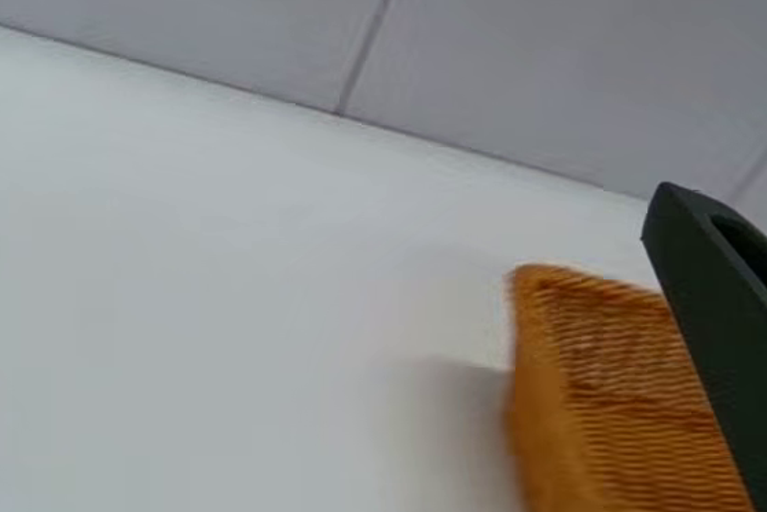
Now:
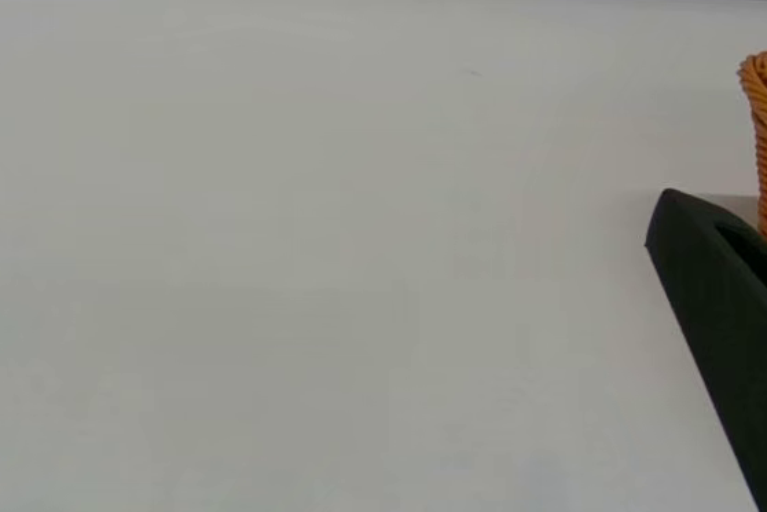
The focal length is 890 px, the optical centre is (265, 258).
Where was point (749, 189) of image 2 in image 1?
[504, 363]
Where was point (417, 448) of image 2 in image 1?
out of view
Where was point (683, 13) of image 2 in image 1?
[486, 176]
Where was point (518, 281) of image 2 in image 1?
[298, 429]
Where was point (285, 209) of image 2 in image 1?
[103, 326]
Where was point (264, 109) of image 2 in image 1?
[101, 213]
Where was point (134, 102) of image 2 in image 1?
out of view
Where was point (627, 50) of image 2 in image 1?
[433, 206]
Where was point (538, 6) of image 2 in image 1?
[366, 146]
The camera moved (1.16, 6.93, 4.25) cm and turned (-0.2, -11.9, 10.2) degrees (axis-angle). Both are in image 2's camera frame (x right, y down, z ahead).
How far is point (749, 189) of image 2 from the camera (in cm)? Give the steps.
Match in image 1: (504, 363)
Lens distortion: small
With the camera's turn undone = (504, 363) rotated by (0.2, 11.9, -10.2) degrees = (733, 304)
Disparity in y = 304 - 189 = 115 px
Pixels from centre = 304 - 258 = 46 px
Depth = (focal length · move down - pixels from centre · move ahead) / disparity = (890 · 6.93 - 46 · 4.25) / 115 = (6167.7 - 195.5) / 115 = 5972.2 / 115 = 51.9 cm
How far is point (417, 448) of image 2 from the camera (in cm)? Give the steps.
Match in image 1: out of view, so can't triangulate
Depth ≈ 36.0 cm
